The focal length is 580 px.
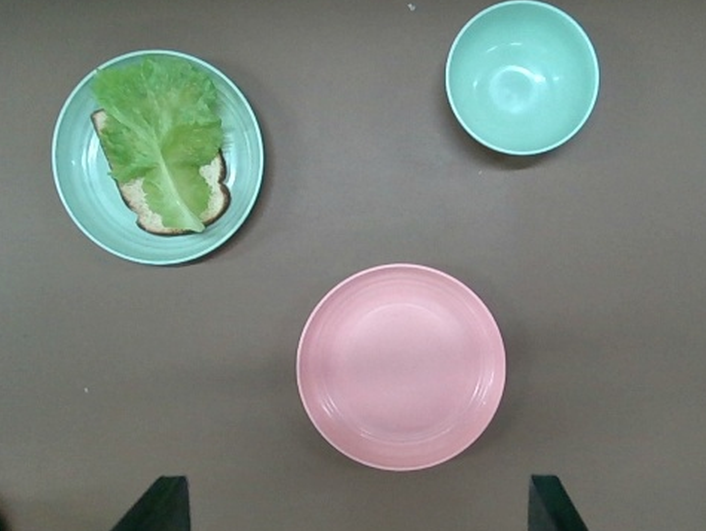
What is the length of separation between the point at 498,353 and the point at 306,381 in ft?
0.605

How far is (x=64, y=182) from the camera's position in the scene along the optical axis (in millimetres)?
563

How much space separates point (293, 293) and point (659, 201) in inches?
14.40

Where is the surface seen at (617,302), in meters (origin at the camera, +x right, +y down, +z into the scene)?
(0.258, 0.036, 0.541)

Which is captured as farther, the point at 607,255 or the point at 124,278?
the point at 124,278

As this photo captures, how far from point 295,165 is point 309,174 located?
0.017 meters

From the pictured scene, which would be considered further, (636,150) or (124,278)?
(124,278)

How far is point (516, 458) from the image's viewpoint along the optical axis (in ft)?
1.830

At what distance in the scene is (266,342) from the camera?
57.5 cm

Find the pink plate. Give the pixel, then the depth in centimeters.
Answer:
(402, 368), 56.2 centimeters

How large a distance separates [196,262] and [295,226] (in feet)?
0.338

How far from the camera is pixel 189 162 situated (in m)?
0.546

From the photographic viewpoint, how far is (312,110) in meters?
0.560

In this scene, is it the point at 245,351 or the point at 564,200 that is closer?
the point at 564,200

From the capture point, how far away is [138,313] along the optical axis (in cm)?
58.4

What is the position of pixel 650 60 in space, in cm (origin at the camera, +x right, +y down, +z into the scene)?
(28.4, -19.6, 52.8)

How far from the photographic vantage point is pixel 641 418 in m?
0.544

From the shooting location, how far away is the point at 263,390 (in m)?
0.578
